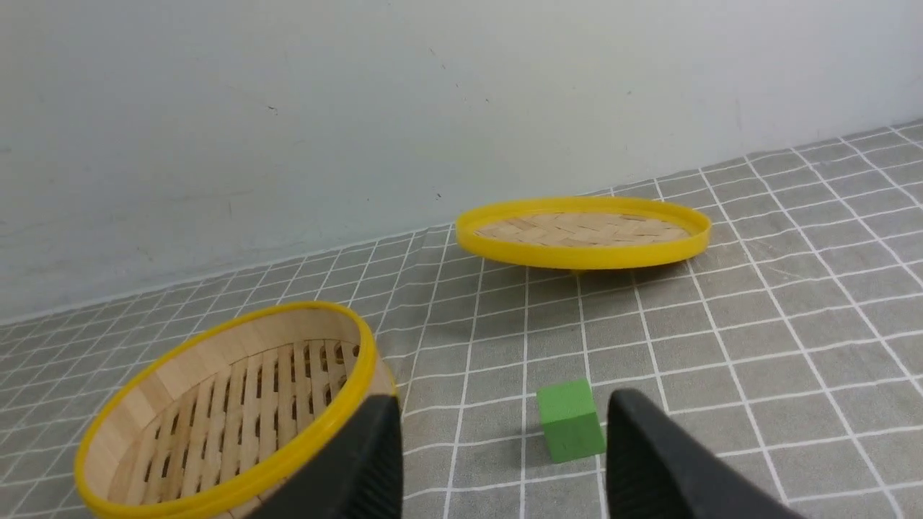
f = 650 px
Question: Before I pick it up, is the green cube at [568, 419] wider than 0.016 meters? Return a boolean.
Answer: True

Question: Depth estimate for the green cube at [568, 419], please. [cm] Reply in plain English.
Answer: The distance from the camera to the green cube at [568, 419] is 39.6 centimeters.

